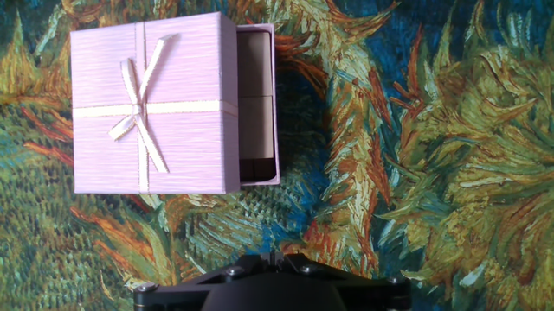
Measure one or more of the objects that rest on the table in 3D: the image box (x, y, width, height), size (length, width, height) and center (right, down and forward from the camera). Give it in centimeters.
open pink box: [71, 12, 209, 182], [18.5, 14.9, 10.3], [-9.4, -4.3, 37.5] cm

